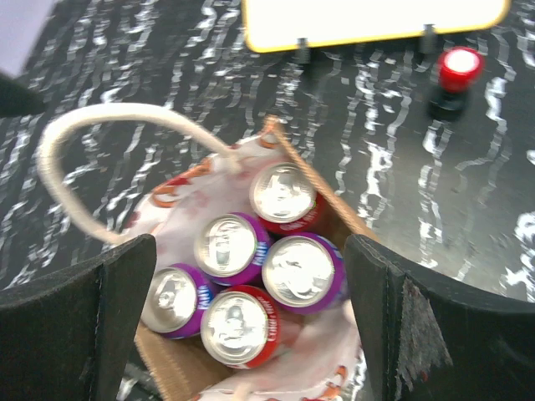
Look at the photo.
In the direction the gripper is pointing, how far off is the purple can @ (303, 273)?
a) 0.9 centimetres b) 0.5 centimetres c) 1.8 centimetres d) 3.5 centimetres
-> d) 3.5 centimetres
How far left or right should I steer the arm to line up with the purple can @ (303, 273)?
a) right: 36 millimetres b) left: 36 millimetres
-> a) right: 36 millimetres
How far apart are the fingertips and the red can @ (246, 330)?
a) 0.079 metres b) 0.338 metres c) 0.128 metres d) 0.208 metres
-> c) 0.128 metres
